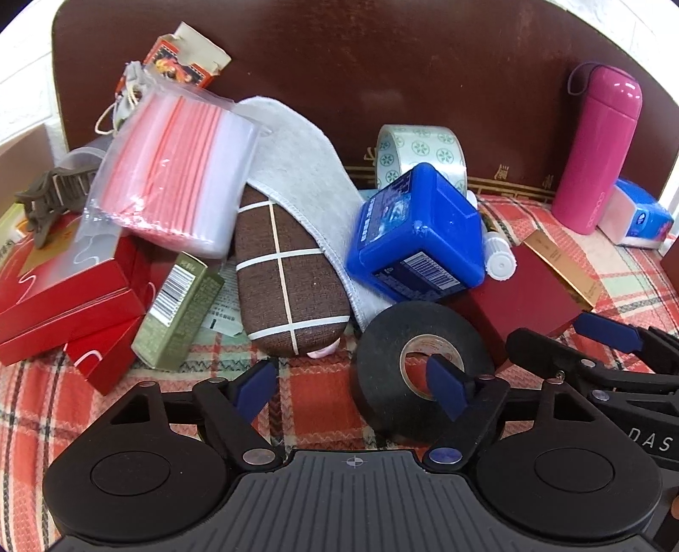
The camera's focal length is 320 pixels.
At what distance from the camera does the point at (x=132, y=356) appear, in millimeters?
It's 142 mm away.
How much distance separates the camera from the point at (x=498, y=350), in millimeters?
About 156 mm.
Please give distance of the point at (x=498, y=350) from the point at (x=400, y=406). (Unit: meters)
0.063 m or so.
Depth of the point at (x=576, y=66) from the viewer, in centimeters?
Approximately 20.8 cm.
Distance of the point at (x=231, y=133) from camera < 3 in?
no
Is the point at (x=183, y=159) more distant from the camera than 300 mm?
no
